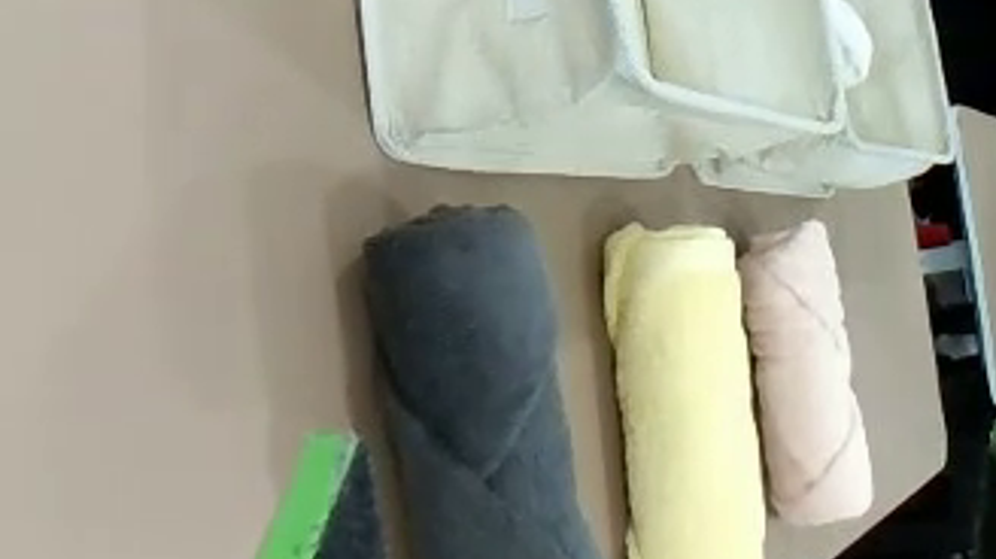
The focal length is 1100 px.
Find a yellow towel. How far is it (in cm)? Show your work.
Position in the image: (672, 290)
Endpoints: (624, 420), (751, 409)
Size in the image = sqrt((751 - 624)^2 + (420 - 409)^2) = 127 px
Actual size ≈ 7.2 cm
Distance = focal length * actual size / size in the image = 1100 * 7.2 / 127 = 62.4 cm
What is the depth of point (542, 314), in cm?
45.9
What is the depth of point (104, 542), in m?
0.319
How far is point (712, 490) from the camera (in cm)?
57.6
